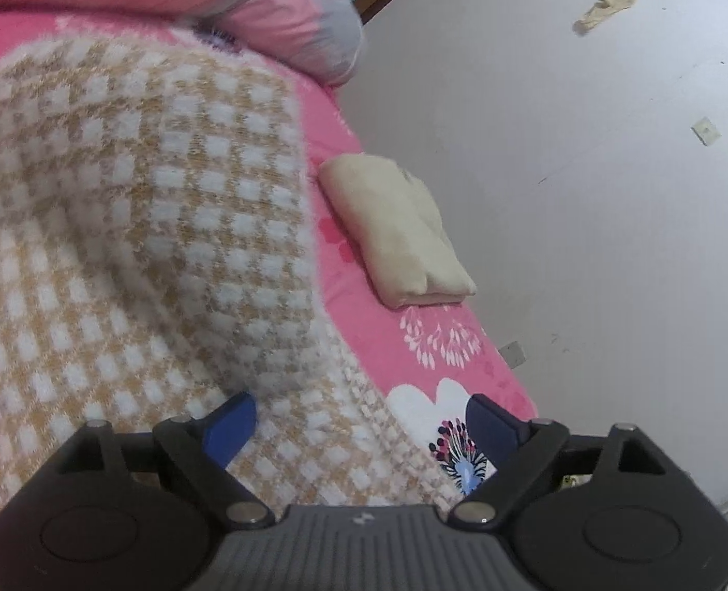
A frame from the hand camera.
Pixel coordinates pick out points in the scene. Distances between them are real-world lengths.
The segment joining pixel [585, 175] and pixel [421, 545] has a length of 144.2 cm.
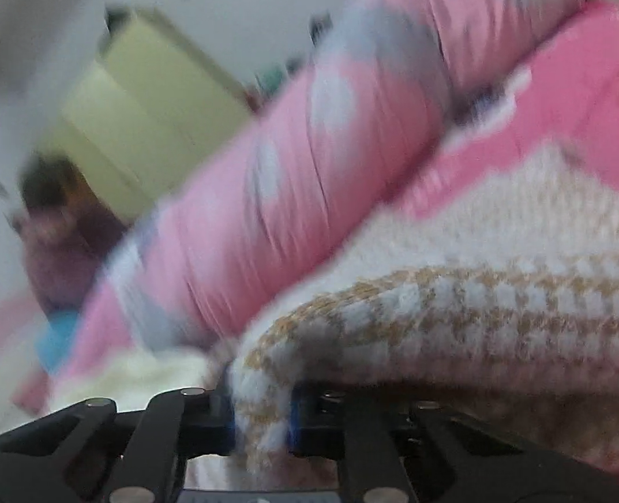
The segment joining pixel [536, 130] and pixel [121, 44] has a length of 240.7 cm.
